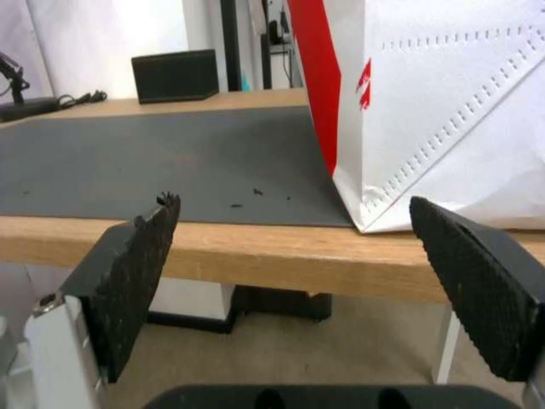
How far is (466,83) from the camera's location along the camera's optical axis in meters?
0.18

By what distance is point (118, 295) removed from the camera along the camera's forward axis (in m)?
0.08

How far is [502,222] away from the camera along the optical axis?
7.86 inches

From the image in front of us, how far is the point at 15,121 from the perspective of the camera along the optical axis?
0.77 m

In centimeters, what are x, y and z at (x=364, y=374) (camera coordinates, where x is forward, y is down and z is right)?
(100.1, 46.2, 32.9)

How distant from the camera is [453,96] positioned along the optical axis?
0.601 feet

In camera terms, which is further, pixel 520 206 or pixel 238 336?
pixel 238 336

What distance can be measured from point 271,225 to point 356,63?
0.12 metres

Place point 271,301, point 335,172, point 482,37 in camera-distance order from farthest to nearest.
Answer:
point 271,301 → point 335,172 → point 482,37

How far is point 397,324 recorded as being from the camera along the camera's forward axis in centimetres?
115.0

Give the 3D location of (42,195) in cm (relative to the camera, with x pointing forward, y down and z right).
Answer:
(33.4, -0.8, -28.2)

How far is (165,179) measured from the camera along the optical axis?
0.34m

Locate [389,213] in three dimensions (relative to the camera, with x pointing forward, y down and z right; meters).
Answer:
(0.214, 0.005, 0.090)

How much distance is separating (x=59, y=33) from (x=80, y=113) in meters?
0.35

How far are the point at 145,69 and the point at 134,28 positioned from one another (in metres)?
0.19

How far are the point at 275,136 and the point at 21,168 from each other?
38.9 centimetres

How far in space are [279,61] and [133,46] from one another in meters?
1.14

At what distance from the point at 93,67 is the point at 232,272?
3.224ft

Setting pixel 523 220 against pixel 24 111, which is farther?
pixel 24 111

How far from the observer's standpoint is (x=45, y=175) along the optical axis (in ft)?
1.27

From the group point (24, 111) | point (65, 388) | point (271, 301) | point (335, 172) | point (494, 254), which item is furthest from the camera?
point (271, 301)

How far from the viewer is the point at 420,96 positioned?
0.19 metres
